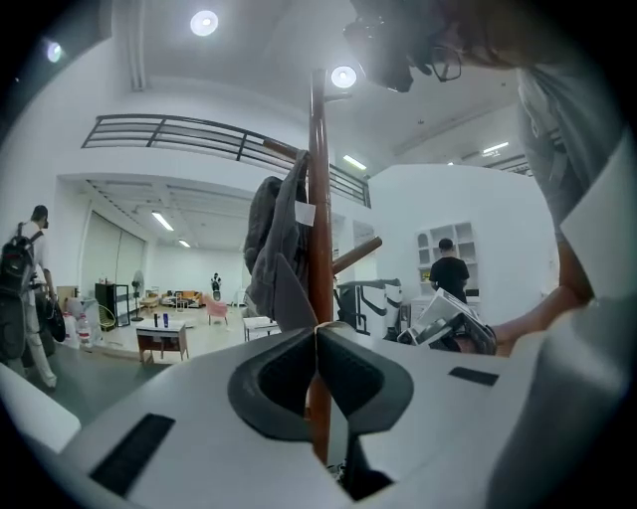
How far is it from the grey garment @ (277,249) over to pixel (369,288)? 214.3 cm
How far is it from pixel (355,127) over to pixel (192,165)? 468.4 cm
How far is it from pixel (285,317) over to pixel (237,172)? 240.3 cm
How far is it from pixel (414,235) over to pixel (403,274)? 79.0 cm
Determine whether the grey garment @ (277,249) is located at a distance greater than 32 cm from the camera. No
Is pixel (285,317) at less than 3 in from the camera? No
